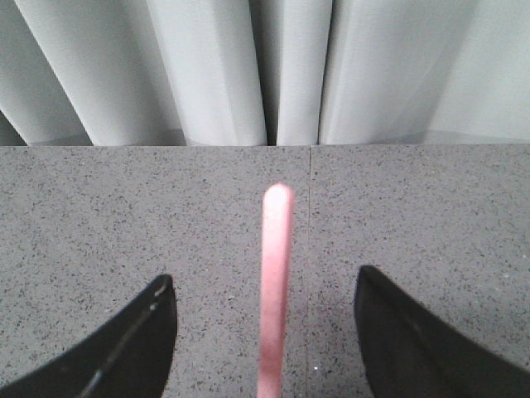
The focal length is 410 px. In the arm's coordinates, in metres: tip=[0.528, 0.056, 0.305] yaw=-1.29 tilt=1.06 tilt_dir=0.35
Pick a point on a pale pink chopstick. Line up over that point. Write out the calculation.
Pale pink chopstick: at (278, 199)
Going straight down, the gripper lands at: (279, 323)
Error right in the image ≈ 0.005 m
Error up in the image ≈ 0.020 m
Image right, in the arm's axes = (cos(yaw), sin(yaw)) = (cos(-1.29), sin(-1.29)) = (0.277, -0.961)
Image up, in the arm's axes = (-sin(yaw), cos(yaw)) = (0.961, 0.277)
Move = error right × image right + error up × image up = 0.005 × (0.277, -0.961) + 0.020 × (0.961, 0.277) = (0.021, 0.001) m
New position = tip + move = (0.528, 0.056) + (0.021, 0.001) = (0.549, 0.057) m
Length of the move = √(0.021² + 0.001²) = 0.021 m
Lined up to begin with (within 0.02 m)? 0.021 ≥ 0.02, so no
